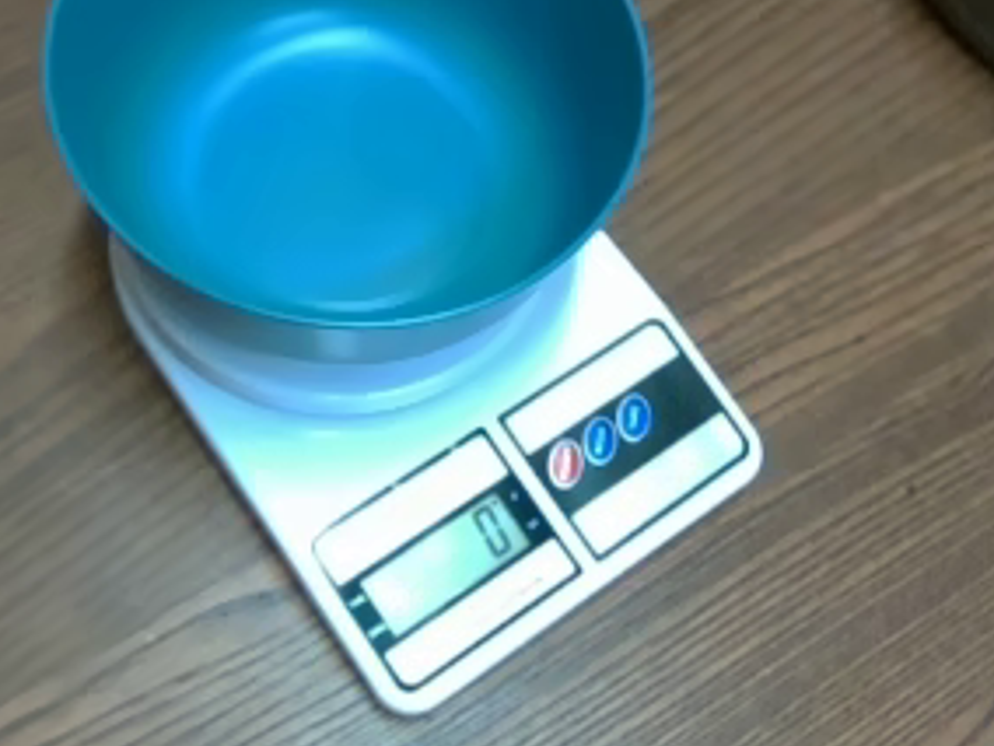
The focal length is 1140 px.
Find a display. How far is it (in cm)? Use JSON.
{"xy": [474, 544], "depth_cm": 35.2}
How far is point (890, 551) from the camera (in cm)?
38.5
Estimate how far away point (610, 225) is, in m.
0.421
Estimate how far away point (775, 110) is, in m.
0.447
